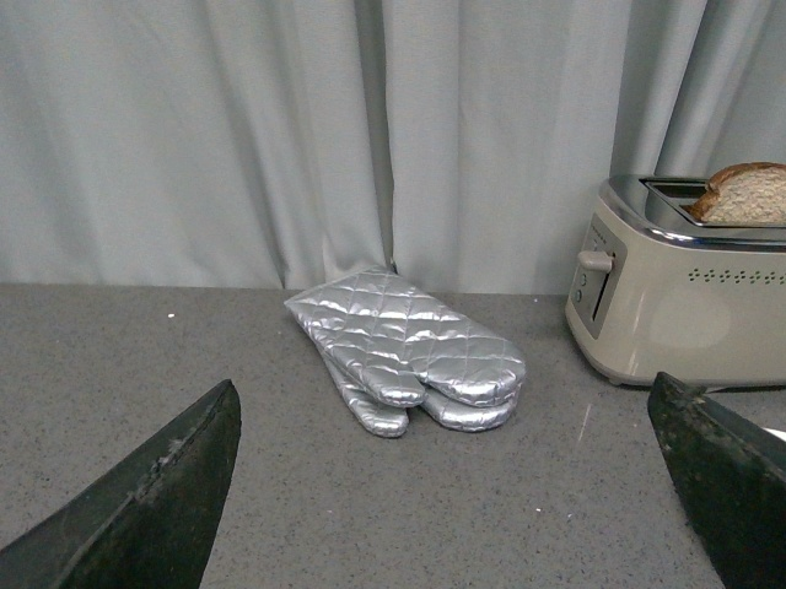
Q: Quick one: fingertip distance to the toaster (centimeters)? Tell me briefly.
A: Close to 43.0 centimetres.
